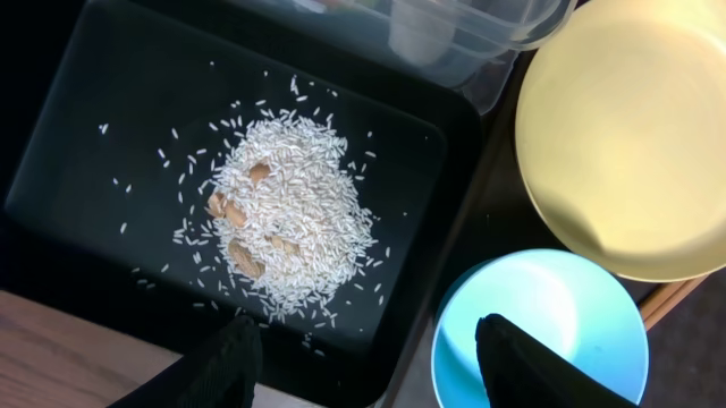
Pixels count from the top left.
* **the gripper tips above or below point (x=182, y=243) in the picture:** below
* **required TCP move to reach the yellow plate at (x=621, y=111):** right 17.0 cm, then up 2.1 cm, then forward 17.5 cm
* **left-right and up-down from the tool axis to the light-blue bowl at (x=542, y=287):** right 11.6 cm, then down 8.2 cm
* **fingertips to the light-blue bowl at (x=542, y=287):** 18.7 cm
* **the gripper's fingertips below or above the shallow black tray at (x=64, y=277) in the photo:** below
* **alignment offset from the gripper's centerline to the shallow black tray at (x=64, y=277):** left 18.1 cm, then down 6.4 cm
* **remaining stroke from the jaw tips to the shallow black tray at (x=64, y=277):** 10.7 cm
